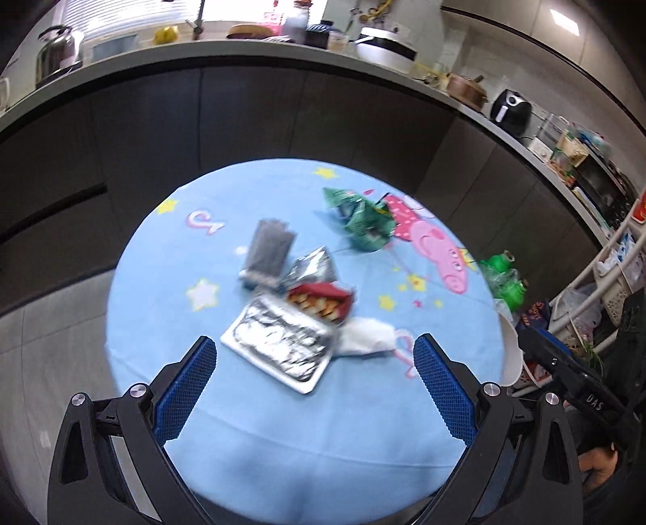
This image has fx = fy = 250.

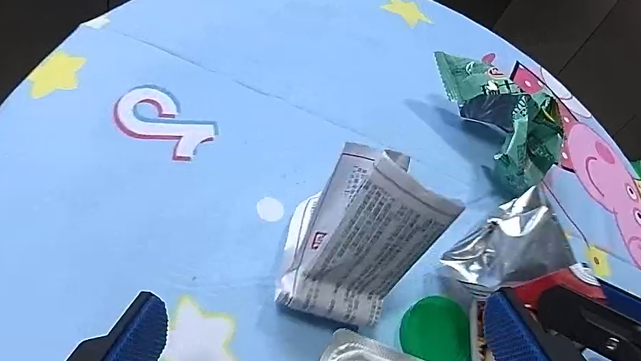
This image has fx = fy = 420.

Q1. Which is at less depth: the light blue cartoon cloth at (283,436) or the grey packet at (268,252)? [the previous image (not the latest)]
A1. light blue cartoon cloth

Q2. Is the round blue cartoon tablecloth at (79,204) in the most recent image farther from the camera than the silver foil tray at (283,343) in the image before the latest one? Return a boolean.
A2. False

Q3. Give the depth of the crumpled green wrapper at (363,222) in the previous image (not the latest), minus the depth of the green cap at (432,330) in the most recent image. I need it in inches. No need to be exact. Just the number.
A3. 6

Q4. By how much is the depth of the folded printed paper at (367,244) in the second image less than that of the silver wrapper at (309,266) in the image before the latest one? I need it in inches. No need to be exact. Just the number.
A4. 4

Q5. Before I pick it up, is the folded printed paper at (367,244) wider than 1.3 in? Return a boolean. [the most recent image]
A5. True

